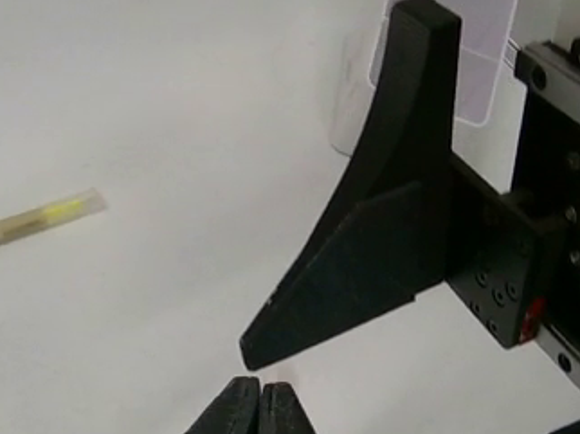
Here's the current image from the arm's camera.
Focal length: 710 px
Camera-to-spot at (467, 157) range?
594 millimeters

Camera-to-spot at (110, 253) range?
434 millimeters

Camera-to-spot at (125, 276) range?
427 millimeters

Camera-to-spot at (107, 8) range?
557 millimeters

Camera-to-spot at (206, 339) range?
420 millimeters

Camera-to-spot at (366, 42) range?
538 millimeters

How far does the spot at (552, 377) lie from the point of view of this shot?
488 millimeters

Q: distance between the spot at (107, 8) and the spot at (467, 157)?
308 millimeters

